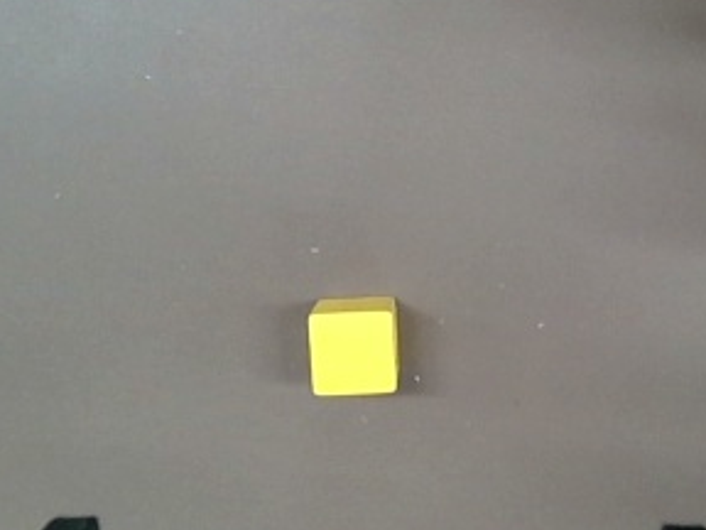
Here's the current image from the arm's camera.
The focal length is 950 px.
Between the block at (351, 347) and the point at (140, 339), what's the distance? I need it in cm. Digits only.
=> 15.1
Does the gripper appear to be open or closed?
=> The gripper appears to be open, as its dark tips are visible far apart at the lower corners of the view.
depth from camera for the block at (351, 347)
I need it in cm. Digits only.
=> 56.4
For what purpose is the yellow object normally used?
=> It appears to be a toy block, which is normally used for stacking and building.
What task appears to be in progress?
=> The gripper appears to be positioned to pick up a yellow block from a flat surface, although it is not yet holding it.
